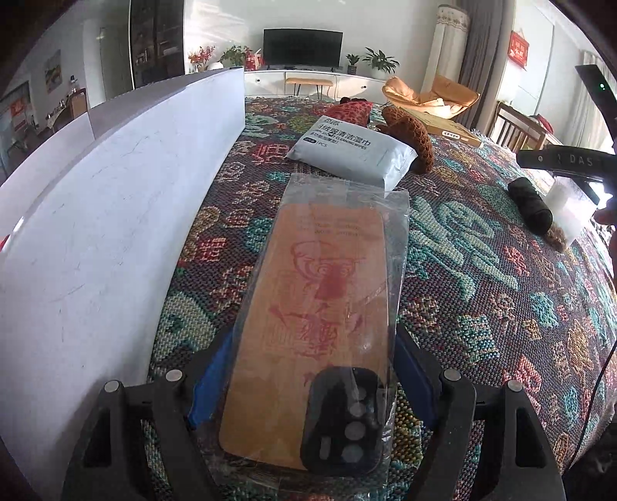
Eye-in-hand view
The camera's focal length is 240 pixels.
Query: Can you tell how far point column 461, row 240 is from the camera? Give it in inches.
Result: Close to 7.7 inches.
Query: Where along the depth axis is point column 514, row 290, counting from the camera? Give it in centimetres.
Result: Approximately 16.3 centimetres.
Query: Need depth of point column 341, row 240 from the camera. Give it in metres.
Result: The depth is 0.146 metres.
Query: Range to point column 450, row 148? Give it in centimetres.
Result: It's about 36.4 centimetres away.
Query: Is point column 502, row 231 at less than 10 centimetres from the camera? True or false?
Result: false
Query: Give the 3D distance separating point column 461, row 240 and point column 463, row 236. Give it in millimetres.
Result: 9 millimetres
